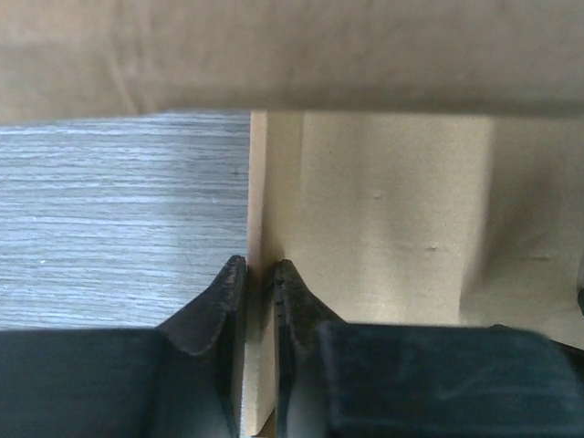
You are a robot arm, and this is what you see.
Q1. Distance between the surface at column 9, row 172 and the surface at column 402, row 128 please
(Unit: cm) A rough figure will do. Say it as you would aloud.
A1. sixteen centimetres

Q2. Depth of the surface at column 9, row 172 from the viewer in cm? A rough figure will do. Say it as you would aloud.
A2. sixteen centimetres

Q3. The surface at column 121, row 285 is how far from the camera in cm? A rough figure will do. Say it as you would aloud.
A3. seventeen centimetres

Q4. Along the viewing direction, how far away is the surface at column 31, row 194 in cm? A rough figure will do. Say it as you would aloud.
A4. sixteen centimetres

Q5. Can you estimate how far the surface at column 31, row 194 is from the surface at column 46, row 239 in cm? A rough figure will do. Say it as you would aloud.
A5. two centimetres

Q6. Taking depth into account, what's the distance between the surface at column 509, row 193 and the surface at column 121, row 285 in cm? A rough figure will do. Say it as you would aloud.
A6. sixteen centimetres

